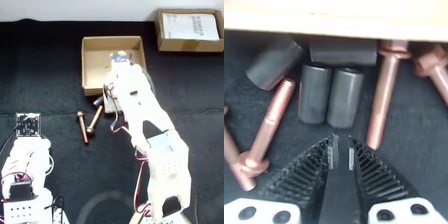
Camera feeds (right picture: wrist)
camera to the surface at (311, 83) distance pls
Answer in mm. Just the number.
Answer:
132
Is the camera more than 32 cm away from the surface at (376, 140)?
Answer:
no
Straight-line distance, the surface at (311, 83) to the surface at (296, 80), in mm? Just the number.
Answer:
18
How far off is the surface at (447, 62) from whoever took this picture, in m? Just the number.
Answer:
0.122
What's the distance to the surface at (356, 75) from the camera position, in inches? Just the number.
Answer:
5.0
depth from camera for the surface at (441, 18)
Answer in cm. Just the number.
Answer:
11.5
